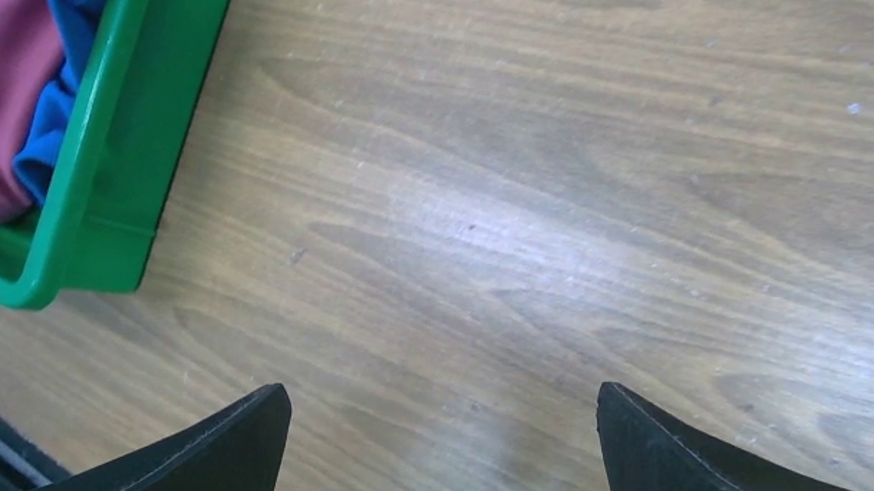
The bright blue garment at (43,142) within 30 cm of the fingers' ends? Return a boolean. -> True
